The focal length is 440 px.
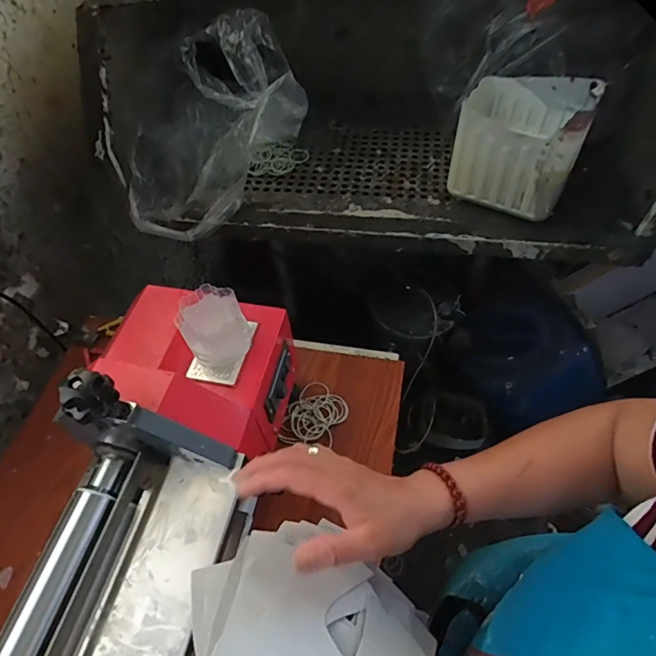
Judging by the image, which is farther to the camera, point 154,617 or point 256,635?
point 154,617

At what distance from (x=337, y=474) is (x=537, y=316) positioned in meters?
0.97

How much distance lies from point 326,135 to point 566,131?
0.54 metres

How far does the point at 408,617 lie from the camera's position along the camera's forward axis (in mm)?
368

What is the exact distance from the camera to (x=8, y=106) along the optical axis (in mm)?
762

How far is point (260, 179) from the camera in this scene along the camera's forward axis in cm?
92.9

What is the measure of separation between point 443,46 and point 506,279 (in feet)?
2.02

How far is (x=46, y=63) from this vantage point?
0.83 metres

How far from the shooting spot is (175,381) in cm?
46.2

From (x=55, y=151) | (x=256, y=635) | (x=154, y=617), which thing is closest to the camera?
(x=256, y=635)

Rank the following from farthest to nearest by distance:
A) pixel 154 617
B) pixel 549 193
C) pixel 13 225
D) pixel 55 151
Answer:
pixel 55 151 > pixel 13 225 > pixel 549 193 > pixel 154 617

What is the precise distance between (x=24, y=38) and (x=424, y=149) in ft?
2.57

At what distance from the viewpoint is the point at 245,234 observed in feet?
2.83

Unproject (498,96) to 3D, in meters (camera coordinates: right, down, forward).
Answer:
(0.291, -0.395, 0.745)

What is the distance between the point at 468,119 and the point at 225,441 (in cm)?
61.0

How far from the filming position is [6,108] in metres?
0.76

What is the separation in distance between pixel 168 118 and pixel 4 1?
29.6 cm

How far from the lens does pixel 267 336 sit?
57.0 centimetres

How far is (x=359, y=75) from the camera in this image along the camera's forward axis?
1047 mm

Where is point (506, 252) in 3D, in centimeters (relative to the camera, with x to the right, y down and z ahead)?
(32.1, -13.6, 78.5)

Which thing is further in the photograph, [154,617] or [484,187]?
[484,187]

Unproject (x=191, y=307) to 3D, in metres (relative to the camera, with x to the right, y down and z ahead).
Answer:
(-0.167, -0.025, 0.533)

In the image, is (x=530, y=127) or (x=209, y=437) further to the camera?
(x=530, y=127)
